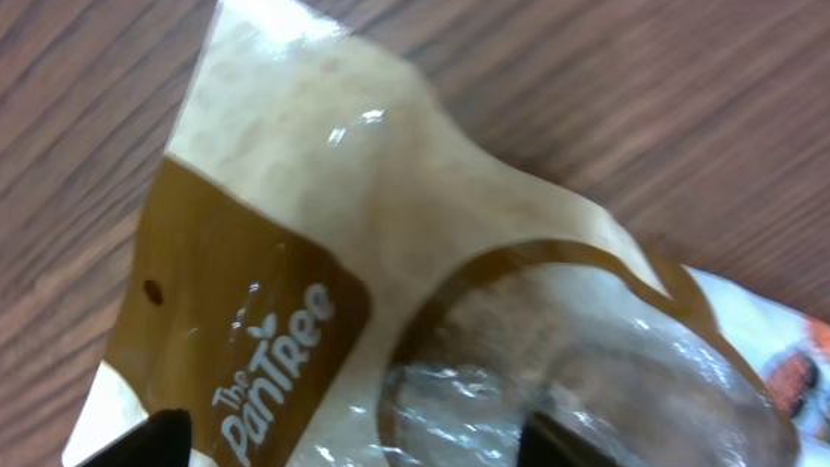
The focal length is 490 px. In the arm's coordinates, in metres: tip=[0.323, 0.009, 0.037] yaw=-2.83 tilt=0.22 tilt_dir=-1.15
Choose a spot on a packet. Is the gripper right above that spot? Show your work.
Packet: pixel (390, 299)
Spot straight below the gripper: (355, 352)
Offset right in the picture ≈ 0.009 m
Offset up in the picture ≈ 0.015 m
Picture right, in the arm's axes = (cos(yaw), sin(yaw)) = (cos(-2.83), sin(-2.83)) = (-0.952, -0.307)
Picture up, in the arm's axes = (-sin(yaw), cos(yaw)) = (0.307, -0.952)
Move = offset right * picture right + offset up * picture up = 0.009 * (-0.952, -0.307) + 0.015 * (0.307, -0.952) = (-0.004, -0.017) m
Target = tip + move = (0.323, 0.009) + (-0.004, -0.017) = (0.319, -0.008) m
Distance to move = sqrt((-0.004)^2 + (-0.017)^2) = 0.017 m
Lined up (within 0.02 m)? 0.017 < 0.02, so yes
